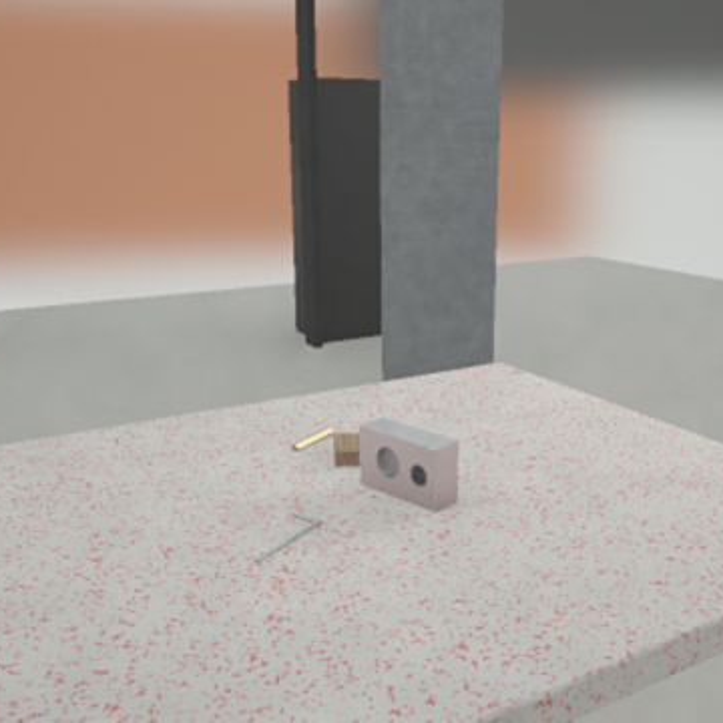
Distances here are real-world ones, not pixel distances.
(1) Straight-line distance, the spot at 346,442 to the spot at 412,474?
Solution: ~0.13 metres
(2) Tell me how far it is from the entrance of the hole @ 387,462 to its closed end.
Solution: ~0.01 metres
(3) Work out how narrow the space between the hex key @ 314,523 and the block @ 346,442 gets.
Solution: ~0.11 metres
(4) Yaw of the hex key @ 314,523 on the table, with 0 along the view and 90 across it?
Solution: ~34 degrees
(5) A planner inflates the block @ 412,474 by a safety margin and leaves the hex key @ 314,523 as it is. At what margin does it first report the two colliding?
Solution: ~0.08 metres
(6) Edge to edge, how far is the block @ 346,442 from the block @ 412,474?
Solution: ~0.03 metres
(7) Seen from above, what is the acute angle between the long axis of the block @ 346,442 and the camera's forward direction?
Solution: ~2 degrees
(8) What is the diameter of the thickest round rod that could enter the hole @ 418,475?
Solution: ~0.02 metres
